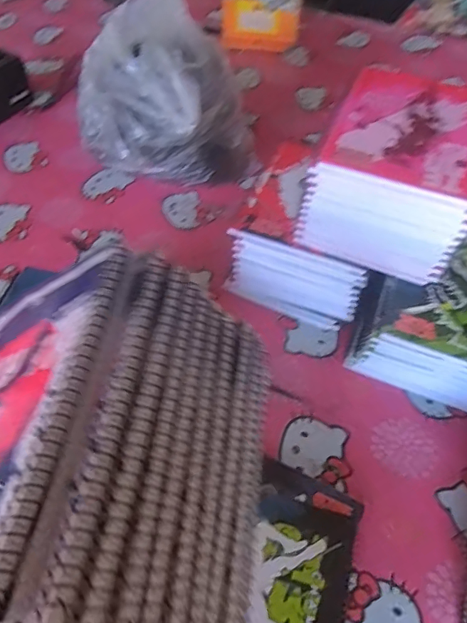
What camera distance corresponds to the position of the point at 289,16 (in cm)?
103.4

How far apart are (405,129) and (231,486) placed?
41.4 centimetres

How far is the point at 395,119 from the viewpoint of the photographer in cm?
52.1

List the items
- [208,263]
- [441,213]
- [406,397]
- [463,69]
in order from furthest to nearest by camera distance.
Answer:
[463,69]
[208,263]
[406,397]
[441,213]

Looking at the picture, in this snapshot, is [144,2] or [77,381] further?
[144,2]

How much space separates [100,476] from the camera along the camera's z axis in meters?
0.213

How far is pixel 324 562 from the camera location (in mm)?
483

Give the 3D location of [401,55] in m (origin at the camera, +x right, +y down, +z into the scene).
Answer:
(0.378, -0.577, 1.087)

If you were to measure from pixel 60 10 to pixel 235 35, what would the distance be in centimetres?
54.7

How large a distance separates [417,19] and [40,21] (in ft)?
5.649

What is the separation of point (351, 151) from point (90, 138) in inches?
18.23

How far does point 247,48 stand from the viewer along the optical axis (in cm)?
107.6

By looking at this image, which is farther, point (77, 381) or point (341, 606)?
point (341, 606)

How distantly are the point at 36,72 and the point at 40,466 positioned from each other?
1.089 metres

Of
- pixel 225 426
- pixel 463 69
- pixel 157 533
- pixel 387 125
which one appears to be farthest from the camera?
pixel 463 69

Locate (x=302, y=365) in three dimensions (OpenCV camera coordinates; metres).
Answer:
(0.083, 0.065, 0.610)

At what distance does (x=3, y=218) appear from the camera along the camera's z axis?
0.749 m

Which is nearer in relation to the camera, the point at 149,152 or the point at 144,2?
the point at 149,152

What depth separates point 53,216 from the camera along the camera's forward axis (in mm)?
754

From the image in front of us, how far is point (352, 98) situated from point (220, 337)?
37.4cm

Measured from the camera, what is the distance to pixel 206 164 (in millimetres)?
758

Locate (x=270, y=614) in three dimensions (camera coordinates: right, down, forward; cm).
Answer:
(3.2, 26.6, 45.7)

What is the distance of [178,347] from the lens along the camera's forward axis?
275 millimetres
